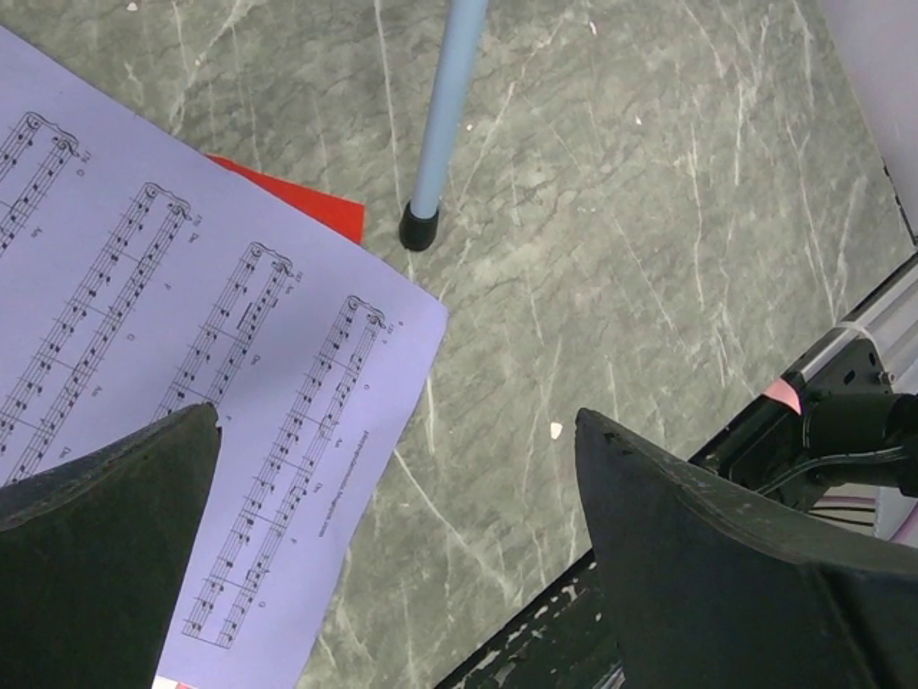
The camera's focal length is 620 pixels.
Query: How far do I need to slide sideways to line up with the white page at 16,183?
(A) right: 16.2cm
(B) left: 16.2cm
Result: B
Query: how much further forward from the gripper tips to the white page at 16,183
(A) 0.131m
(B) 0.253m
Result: A
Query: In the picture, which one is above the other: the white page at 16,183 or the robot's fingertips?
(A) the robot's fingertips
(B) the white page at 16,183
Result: B
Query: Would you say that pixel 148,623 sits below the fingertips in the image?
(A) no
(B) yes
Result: B
